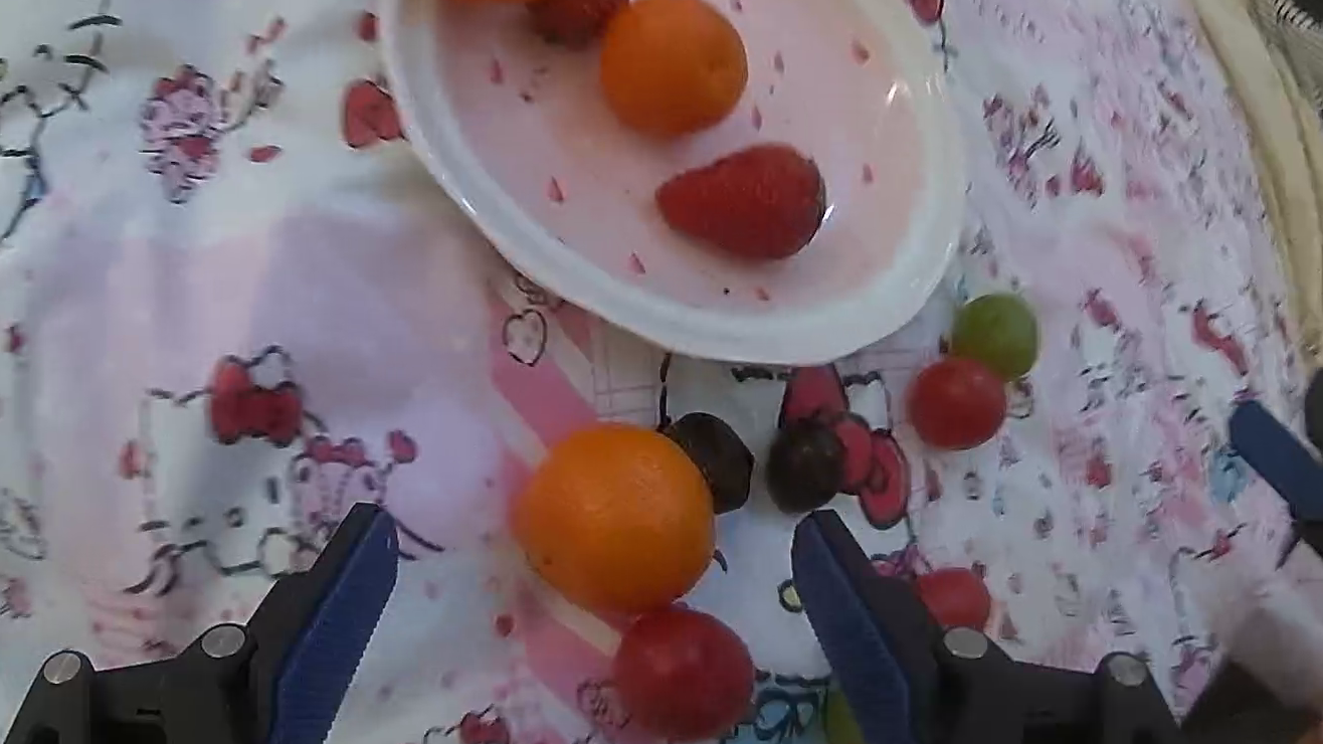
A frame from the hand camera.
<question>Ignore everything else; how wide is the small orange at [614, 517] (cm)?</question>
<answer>4.2 cm</answer>
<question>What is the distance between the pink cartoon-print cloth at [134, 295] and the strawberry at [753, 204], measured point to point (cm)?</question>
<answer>16.1 cm</answer>
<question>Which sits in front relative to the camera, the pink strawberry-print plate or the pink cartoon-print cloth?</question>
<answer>The pink cartoon-print cloth</answer>
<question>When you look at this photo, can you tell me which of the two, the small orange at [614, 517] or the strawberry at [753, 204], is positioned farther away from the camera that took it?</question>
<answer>The strawberry</answer>
